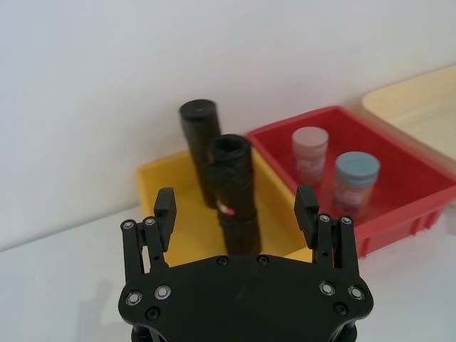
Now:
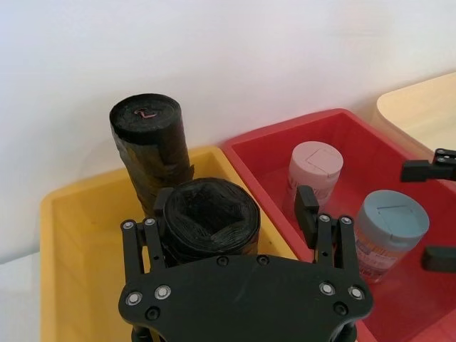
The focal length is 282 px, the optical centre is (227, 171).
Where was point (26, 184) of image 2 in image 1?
[127, 161]
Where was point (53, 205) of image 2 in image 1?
[143, 173]
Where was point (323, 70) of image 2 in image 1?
[316, 78]
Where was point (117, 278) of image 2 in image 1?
[181, 221]
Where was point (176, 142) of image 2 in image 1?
[217, 122]
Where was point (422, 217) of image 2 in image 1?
[375, 164]
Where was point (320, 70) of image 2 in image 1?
[314, 79]
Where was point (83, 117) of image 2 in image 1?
[161, 117]
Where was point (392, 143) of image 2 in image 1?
[370, 125]
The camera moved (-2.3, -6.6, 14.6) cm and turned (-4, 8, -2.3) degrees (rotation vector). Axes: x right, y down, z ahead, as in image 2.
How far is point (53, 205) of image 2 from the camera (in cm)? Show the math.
Same point in image 1: (143, 173)
Lens distortion: small
With the camera's turn undone = (143, 173) rotated by (4, -8, 2.3) degrees = (98, 148)
Disparity in y = 148 - 205 = -57 px
Pixels from centre = 148 - 171 = -23 px
Depth = (focal length * move down - pixels from centre * move ahead) / disparity = (282 * (-6.6) - (-23) * 14.6) / (-57) = (-1861.2 - (-335.8)) / (-57) = -1525.4 / (-57) = 26.8 cm
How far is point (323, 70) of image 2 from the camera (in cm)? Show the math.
Same point in image 1: (316, 78)
Lens distortion: small
With the camera's turn undone = (316, 78) rotated by (4, -8, 2.3) degrees = (280, 62)
Disparity in x = 280 - 323 = -43 px
Pixels from centre = 280 - 227 = 53 px
Depth = (focal length * move right - pixels from centre * move ahead) / disparity = (282 * (-2.3) - 53 * 14.6) / (-43) = (-648.6 - 773.8) / (-43) = -1422.4 / (-43) = 33.1 cm
